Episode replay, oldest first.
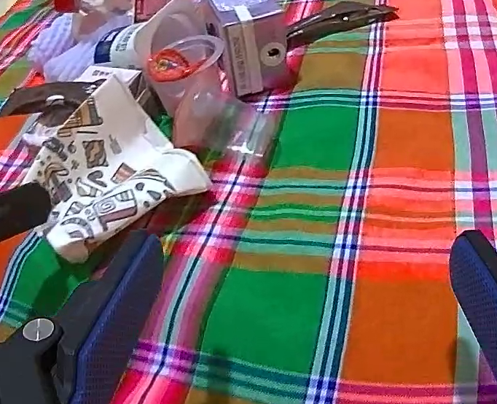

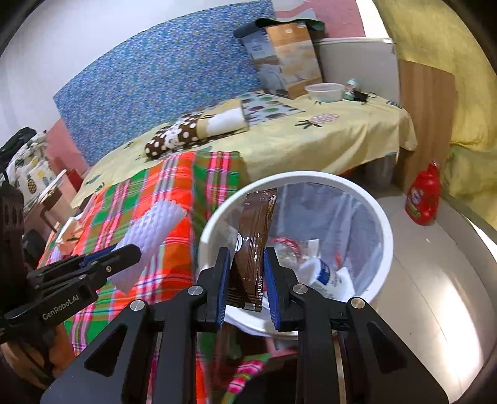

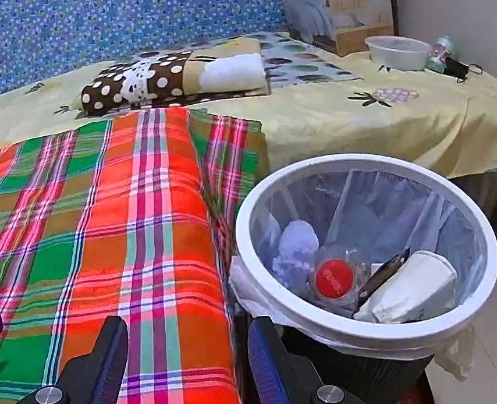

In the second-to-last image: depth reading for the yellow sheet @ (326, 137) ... 56.8 centimeters.
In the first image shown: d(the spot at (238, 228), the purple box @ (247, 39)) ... 10.6 centimeters.
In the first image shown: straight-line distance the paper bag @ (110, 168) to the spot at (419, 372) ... 16.6 centimeters.
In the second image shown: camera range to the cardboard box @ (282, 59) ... 83.6 centimeters.
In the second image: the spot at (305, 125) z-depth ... 63.6 centimeters.
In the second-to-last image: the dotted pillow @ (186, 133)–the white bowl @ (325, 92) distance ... 72.3 centimeters.
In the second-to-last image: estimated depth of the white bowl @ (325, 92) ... 79.5 centimeters.
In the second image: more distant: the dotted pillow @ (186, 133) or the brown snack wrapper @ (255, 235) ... The dotted pillow.
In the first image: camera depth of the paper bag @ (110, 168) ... 21.7 centimeters.
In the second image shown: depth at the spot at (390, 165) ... 70.5 centimeters.
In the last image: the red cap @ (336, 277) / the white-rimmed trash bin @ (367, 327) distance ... 6.2 centimeters.
